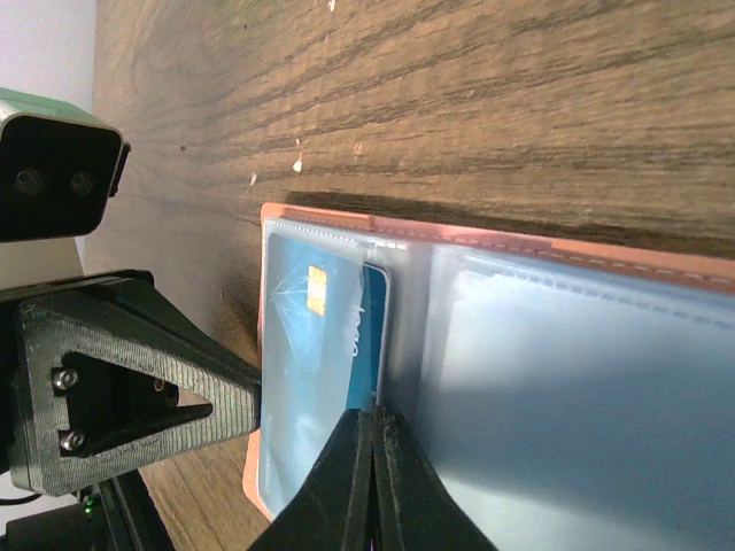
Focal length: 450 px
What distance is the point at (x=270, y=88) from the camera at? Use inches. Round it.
Around 6 in.
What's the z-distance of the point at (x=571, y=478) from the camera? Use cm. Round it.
The depth is 7 cm.
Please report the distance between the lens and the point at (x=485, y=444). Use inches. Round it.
Maybe 3 in.
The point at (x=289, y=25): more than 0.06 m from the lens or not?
Yes
